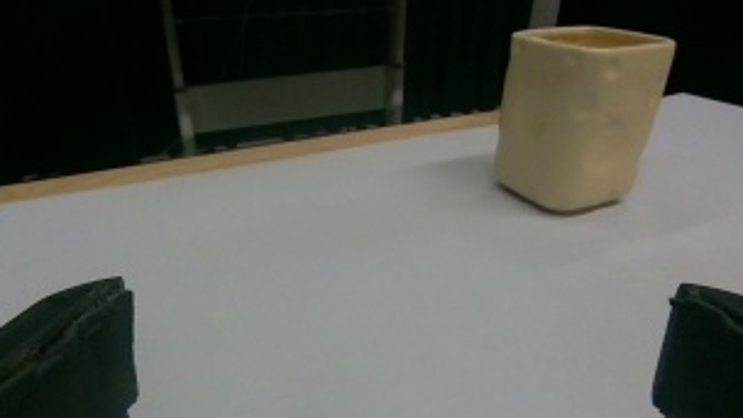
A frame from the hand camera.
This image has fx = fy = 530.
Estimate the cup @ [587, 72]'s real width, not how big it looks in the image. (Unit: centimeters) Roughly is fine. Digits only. 10
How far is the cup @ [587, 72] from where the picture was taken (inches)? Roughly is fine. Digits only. 13
